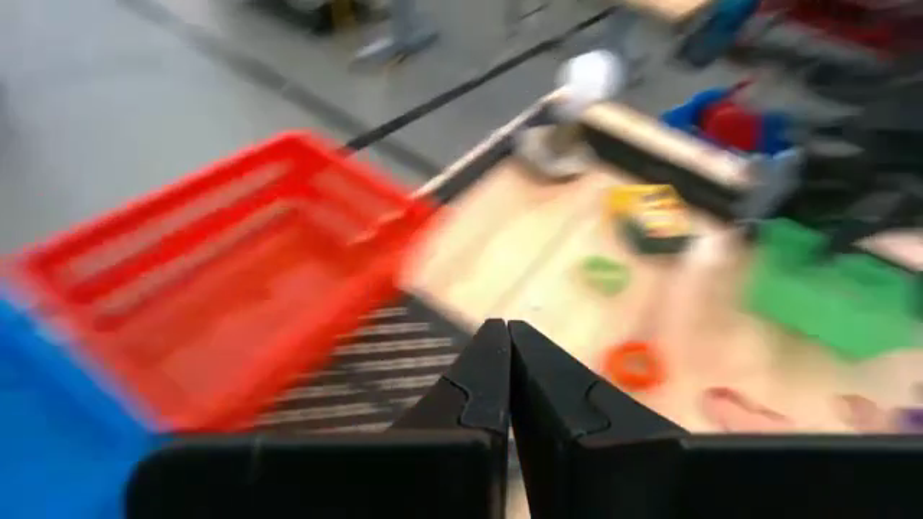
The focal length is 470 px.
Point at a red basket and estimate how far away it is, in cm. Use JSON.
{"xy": [206, 289], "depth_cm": 25.5}
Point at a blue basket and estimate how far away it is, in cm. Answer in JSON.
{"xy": [75, 441], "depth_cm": 19.3}
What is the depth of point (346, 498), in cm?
3.6
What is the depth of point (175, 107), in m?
2.018
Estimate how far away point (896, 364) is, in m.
0.493
